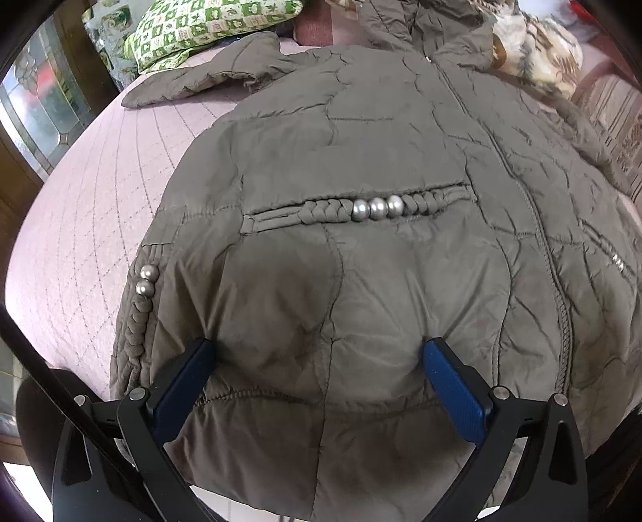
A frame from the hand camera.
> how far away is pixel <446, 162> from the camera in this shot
13.1 cm.
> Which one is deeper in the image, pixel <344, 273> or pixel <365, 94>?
Pixel <365, 94>.
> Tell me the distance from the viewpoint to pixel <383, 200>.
11.6 cm.
